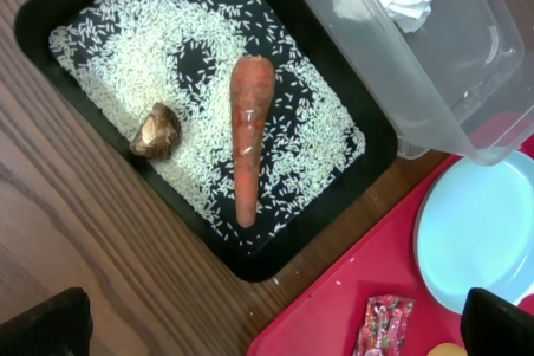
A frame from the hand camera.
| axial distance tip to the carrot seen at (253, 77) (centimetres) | 23.4 |
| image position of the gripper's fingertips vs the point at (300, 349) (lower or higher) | higher |
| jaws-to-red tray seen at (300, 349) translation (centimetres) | right by 2.2; down by 25.6; forward by 19.6 |
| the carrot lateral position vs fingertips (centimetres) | left by 2.0 |
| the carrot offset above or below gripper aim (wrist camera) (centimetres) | up by 0.6 |
